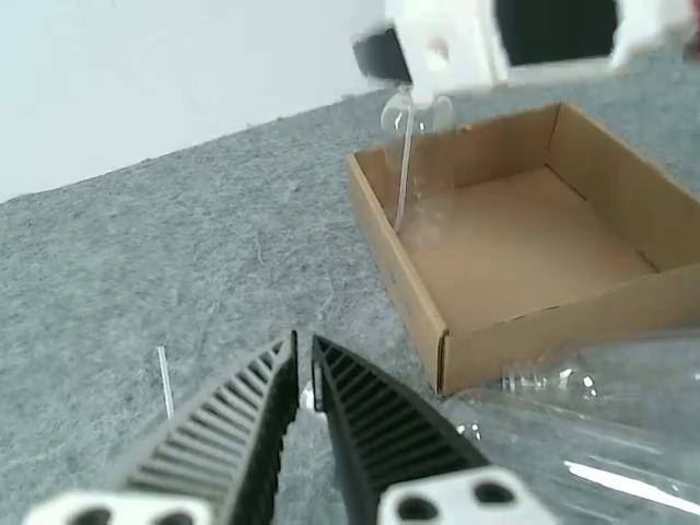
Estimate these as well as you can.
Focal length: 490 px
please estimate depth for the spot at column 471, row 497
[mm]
73
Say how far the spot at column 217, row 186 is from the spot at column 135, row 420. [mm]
232
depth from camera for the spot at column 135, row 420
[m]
0.299
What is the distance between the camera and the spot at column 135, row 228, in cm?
43.0
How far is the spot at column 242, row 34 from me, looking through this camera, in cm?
49.9
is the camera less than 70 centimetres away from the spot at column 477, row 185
yes
